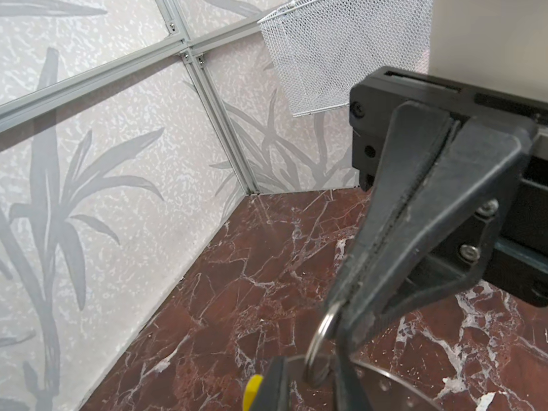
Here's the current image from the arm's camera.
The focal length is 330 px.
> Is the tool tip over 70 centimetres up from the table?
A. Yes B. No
B
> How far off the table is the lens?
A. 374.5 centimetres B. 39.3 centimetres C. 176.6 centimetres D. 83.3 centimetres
B
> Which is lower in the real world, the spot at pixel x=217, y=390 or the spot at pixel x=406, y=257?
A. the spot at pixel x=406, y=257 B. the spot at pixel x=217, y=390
B
